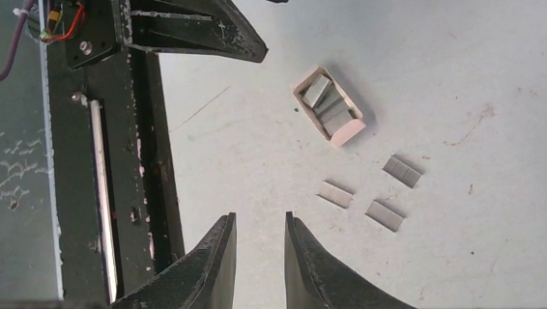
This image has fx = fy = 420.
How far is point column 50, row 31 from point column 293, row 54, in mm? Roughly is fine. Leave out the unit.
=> 302
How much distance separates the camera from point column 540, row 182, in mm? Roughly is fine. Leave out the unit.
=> 278
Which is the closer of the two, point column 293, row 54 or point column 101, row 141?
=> point column 293, row 54
